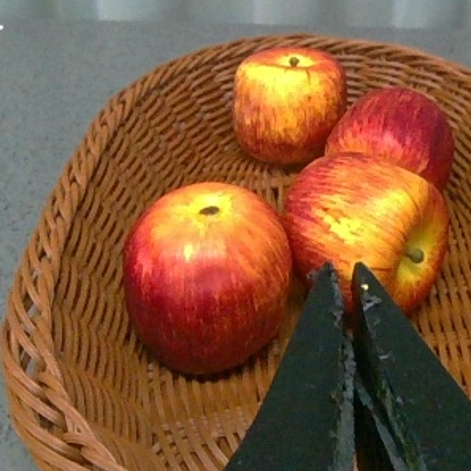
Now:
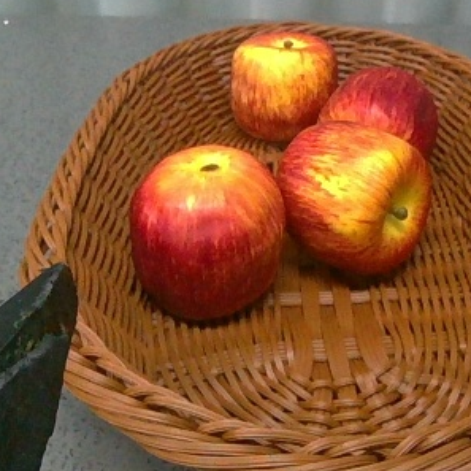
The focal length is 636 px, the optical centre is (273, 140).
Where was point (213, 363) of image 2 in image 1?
[213, 425]
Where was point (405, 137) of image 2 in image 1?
[420, 169]
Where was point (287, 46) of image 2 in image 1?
[293, 64]
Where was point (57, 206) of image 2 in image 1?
[44, 253]
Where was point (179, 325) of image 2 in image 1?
[177, 379]
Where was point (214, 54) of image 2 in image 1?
[216, 70]
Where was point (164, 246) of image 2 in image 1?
[159, 300]
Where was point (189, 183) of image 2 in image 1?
[187, 229]
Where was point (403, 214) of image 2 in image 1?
[419, 257]
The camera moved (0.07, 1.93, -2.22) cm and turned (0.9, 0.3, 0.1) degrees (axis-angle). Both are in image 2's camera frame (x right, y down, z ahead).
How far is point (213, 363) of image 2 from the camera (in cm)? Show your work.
In image 1: (213, 425)
Lens distortion: small
Corrected for the turn = (213, 425) rotated by (-0.9, -0.3, -0.1) degrees = (210, 437)
Disparity in y = 437 - 363 = 74 px
Pixels from centre = 437 - 140 = 297 px
Depth = (focal length * move down - pixels from centre * move ahead) / disparity = (636 * 1.93 - 297 * (-2.22)) / 74 = (1227.48 - (-659.34)) / 74 = 1886.82 / 74 = 25.5 cm
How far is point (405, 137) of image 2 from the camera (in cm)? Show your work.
In image 1: (420, 169)
Lens distortion: small
Corrected for the turn = (420, 169) rotated by (-0.9, -0.3, -0.1) degrees = (417, 179)
Disparity in y = 179 - 137 = 42 px
Pixels from centre = 179 - 140 = 39 px
Depth = (focal length * move down - pixels from centre * move ahead) / disparity = (636 * 1.93 - 39 * (-2.22)) / 42 = (1227.48 - (-86.58)) / 42 = 1314.06 / 42 = 31.3 cm
